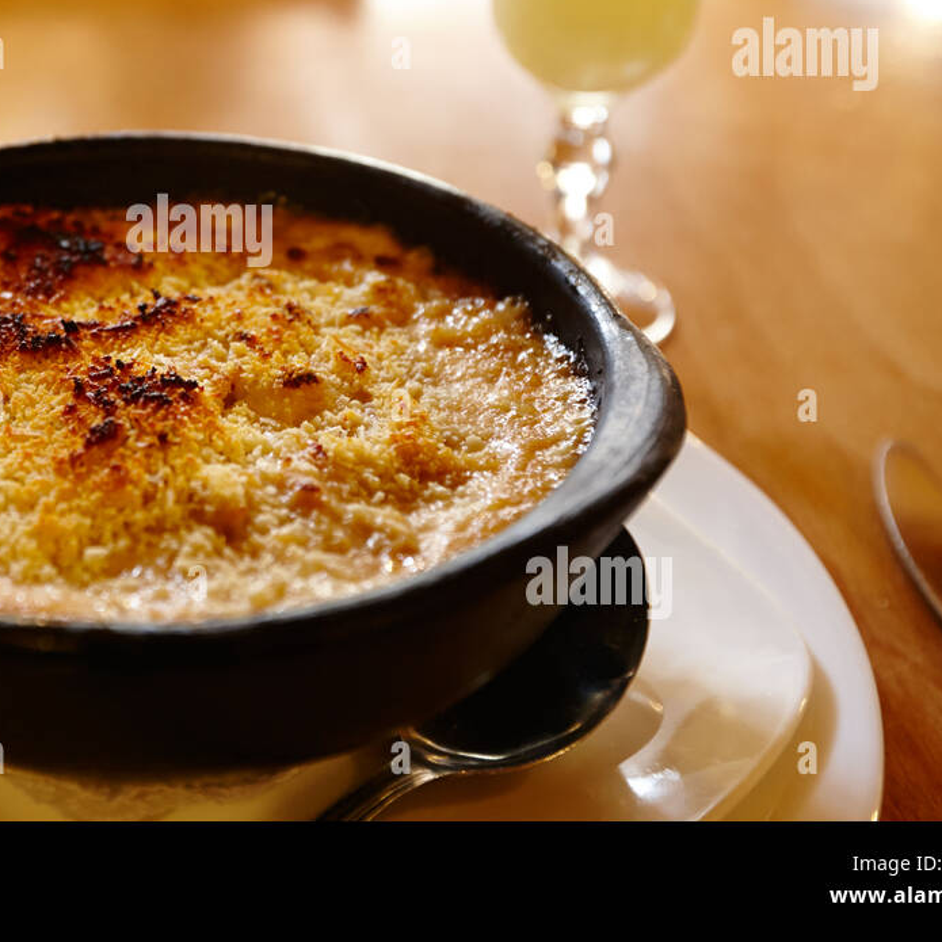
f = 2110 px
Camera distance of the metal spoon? ~13.9 inches.
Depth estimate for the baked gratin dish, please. ~14.3 inches.
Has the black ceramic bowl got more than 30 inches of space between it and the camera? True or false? False.
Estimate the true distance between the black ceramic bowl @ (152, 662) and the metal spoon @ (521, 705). ~3.3 inches.
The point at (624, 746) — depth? ~13.8 inches.
